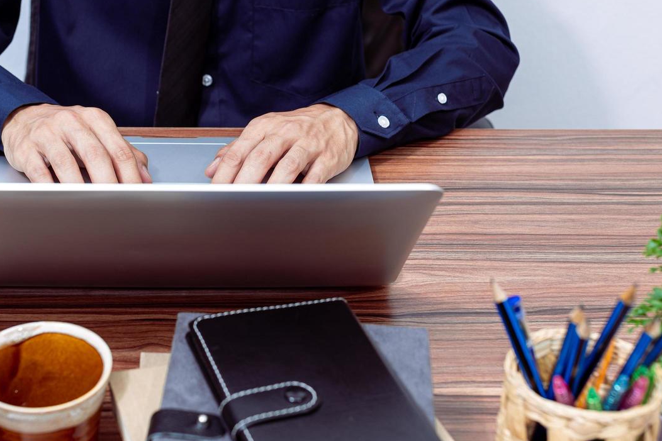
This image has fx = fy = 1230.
The camera sees the blue pencil at 518,341 at a depth of 25 inches.
The woven pencil holder is at a depth of 25 inches.
The depth of the silver laptop is 30 inches.
